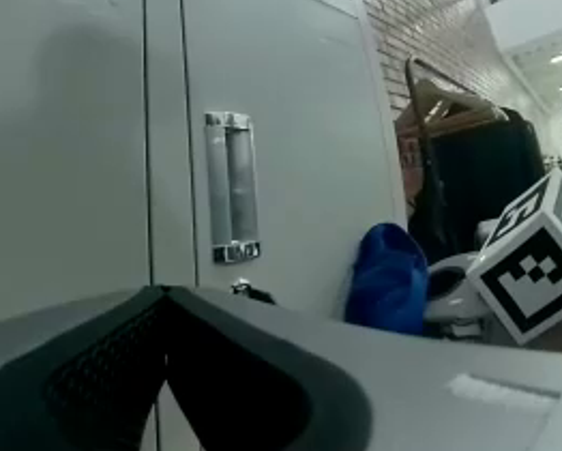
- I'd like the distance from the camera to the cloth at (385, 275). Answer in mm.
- 303 mm.
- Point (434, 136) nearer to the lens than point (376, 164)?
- Nope.
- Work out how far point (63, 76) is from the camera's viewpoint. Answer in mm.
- 142 mm.
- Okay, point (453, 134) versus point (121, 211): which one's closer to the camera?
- Point (121, 211).
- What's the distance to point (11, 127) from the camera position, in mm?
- 125 mm.
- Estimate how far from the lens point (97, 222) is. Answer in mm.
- 164 mm.
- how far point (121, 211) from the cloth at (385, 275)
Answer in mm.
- 228 mm.
